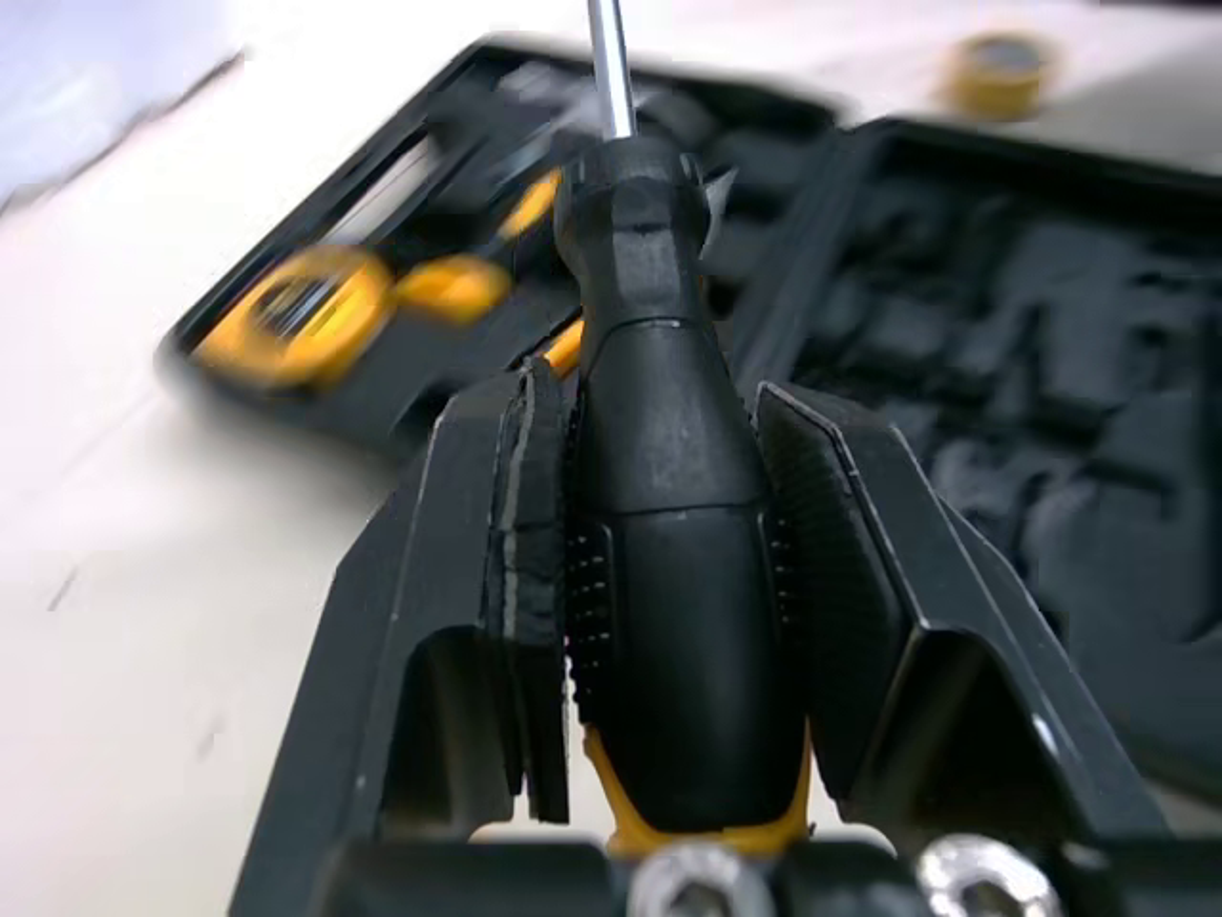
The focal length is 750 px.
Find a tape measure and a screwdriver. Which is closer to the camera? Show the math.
Tape measure: pixel (999, 67), depth ~ 34.3 cm
Screwdriver: pixel (697, 746), depth ~ 6.6 cm
Comparison: 6.6 < 34.3
Closer: screwdriver
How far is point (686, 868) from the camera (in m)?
0.049
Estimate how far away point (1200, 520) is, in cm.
21.9
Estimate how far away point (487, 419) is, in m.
0.073
